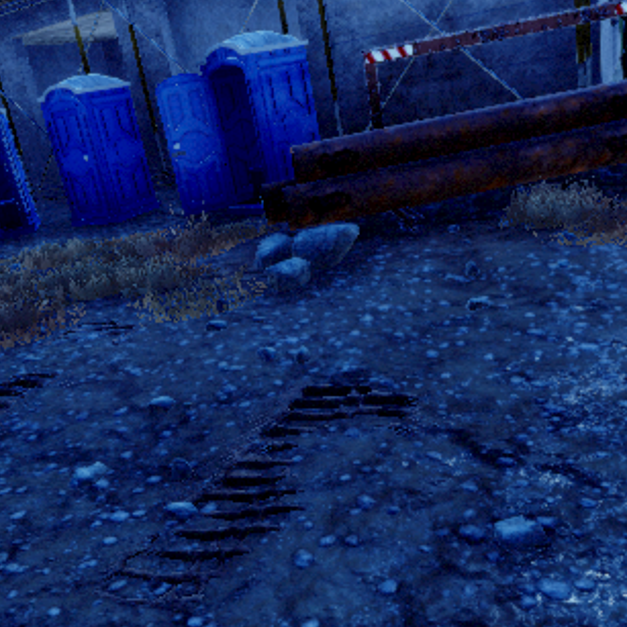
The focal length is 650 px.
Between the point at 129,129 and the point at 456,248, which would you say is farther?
the point at 129,129

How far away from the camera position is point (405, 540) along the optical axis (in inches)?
101

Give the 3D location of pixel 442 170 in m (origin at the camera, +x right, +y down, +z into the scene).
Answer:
(1.38, -1.56, 7.15)

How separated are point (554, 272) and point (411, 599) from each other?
3457mm

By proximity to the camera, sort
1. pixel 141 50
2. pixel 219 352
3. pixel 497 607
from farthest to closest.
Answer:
pixel 141 50, pixel 219 352, pixel 497 607

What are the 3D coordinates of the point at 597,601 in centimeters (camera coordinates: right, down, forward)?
(90, 92, 216)

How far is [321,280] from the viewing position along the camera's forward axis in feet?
19.3

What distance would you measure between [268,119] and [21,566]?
7.04 metres

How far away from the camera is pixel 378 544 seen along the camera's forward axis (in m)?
2.56

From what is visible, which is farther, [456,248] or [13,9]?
[13,9]

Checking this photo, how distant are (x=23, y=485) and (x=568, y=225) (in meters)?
5.08

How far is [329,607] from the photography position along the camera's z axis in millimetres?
2301

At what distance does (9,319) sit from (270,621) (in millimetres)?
4615

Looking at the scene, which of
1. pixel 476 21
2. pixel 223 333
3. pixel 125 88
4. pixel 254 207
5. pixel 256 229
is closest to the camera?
pixel 223 333

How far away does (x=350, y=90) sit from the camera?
11.4 meters

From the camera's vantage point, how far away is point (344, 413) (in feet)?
11.7

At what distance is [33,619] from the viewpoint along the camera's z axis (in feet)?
8.14

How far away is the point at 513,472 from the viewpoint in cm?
288

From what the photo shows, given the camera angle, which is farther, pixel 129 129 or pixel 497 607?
pixel 129 129

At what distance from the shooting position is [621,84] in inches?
295

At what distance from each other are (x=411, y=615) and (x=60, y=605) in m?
1.36

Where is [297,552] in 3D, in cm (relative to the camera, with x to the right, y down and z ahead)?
(-7, 94, 259)

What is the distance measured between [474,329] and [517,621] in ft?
8.05
